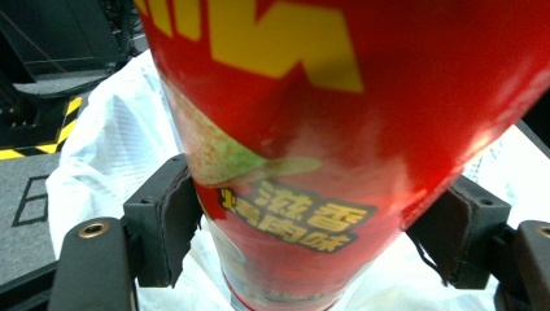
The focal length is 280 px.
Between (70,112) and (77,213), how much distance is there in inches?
54.90

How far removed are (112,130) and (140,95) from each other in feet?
0.10

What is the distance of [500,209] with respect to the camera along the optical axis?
69 millimetres

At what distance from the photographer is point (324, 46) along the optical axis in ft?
0.11

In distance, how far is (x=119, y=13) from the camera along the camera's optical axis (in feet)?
5.20

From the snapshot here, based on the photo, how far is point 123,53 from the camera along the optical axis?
144.4 centimetres

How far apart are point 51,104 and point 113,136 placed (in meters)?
1.42

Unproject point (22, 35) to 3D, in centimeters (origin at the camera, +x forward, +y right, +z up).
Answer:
(114.6, -103.3, 49.2)

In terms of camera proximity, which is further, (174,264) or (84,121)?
(84,121)

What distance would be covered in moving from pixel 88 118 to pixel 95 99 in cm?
1.5

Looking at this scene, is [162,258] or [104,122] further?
[104,122]

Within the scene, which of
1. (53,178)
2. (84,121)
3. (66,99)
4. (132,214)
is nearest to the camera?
(132,214)

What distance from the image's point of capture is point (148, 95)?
184 millimetres

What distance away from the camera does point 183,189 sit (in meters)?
0.08

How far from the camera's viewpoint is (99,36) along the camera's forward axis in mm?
1304

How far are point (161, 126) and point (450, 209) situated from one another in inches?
7.19

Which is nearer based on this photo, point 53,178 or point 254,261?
point 254,261

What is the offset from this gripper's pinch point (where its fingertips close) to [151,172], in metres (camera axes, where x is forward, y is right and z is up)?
(0.087, -0.098, -0.005)

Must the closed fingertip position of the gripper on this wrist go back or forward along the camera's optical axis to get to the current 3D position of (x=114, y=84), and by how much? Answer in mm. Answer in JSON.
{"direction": "forward", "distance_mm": 54}

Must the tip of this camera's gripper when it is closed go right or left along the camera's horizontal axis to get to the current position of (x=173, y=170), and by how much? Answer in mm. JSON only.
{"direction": "left", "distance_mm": 41}

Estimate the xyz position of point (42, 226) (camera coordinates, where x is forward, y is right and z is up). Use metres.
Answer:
(0.965, -0.805, -0.243)

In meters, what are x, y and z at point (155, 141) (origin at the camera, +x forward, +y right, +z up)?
(0.197, -0.084, 0.010)

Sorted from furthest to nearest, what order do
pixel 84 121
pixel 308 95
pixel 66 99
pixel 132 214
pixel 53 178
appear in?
pixel 66 99
pixel 84 121
pixel 53 178
pixel 132 214
pixel 308 95

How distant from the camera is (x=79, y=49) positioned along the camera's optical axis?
1.30 m

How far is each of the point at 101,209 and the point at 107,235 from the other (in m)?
0.09

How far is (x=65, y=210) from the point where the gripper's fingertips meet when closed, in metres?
0.10

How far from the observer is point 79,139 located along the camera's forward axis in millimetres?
140
